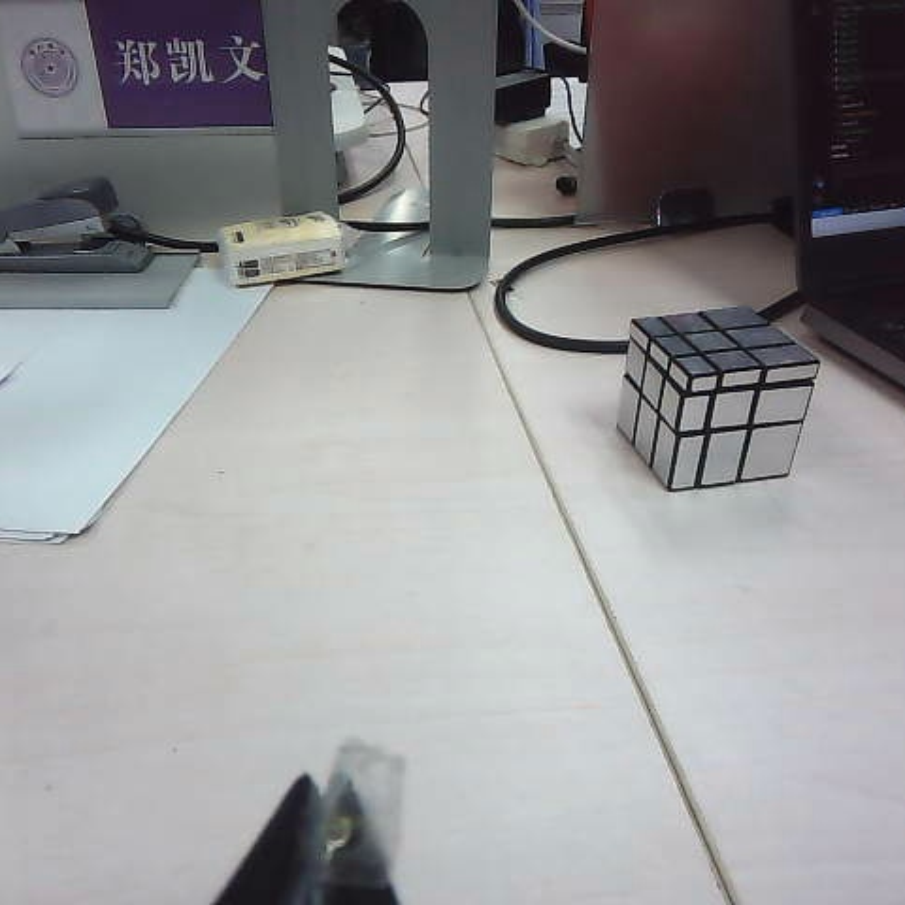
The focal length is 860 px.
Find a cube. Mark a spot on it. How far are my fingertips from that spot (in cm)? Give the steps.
Where the fingertips would meet: pixel (321, 783), depth ≈ 9.6 cm
Cube: pixel (719, 385), depth ≈ 34.1 cm
Ahead = object depth − fingertip depth = 34.1 − 9.6 = 24.5 cm
Right of the fingertips ≈ 13.5 cm
Down from the fingertips ≈ -6.3 cm
Distance = √(ahead² + right² + down²) = √(24.5² + 13.5² + (-6.3)²) = 28.7 cm
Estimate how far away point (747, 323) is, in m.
0.38
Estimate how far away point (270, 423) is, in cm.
42.5
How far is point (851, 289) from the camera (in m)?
0.49
